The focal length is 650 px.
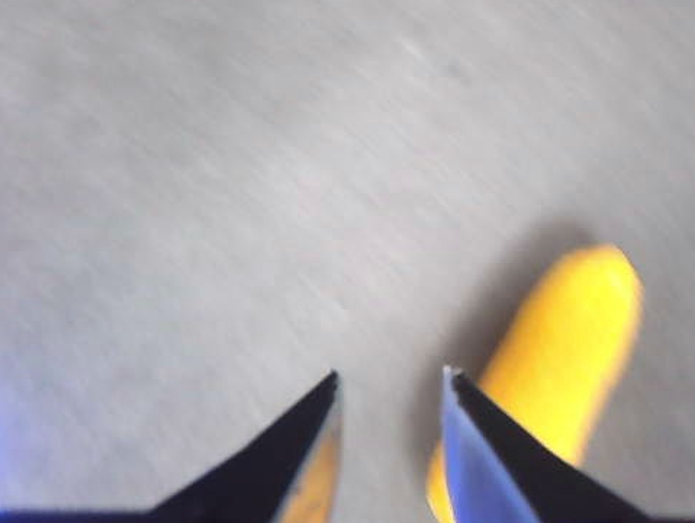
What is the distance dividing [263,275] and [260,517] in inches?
7.86

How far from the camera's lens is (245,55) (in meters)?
0.291

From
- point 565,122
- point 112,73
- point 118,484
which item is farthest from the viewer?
point 565,122

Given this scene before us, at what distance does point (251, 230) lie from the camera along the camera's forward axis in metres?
0.277

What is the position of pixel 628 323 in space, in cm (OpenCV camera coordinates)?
(11.3, 2.5, 25.5)

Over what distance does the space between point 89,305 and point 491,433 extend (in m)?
0.205

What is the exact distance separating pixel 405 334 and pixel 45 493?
147mm

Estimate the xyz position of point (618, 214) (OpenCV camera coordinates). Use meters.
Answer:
(0.127, -0.022, 0.297)

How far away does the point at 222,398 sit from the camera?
0.264 m

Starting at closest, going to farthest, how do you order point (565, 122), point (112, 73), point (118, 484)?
point (118, 484) < point (112, 73) < point (565, 122)

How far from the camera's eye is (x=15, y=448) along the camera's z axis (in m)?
0.253

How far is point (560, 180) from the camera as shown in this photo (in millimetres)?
298

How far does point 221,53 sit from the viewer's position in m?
0.290

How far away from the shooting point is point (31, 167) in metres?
0.272

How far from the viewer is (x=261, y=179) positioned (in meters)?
0.282

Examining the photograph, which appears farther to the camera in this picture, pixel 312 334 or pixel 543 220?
pixel 543 220

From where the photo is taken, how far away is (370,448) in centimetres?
26.6

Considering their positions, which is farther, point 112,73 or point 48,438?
point 112,73

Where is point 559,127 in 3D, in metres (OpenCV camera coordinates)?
(0.100, -0.064, 0.302)

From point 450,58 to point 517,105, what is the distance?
3.8cm

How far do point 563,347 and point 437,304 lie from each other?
0.193 ft

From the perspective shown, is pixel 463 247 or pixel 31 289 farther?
pixel 463 247

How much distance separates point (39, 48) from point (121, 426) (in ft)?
0.515
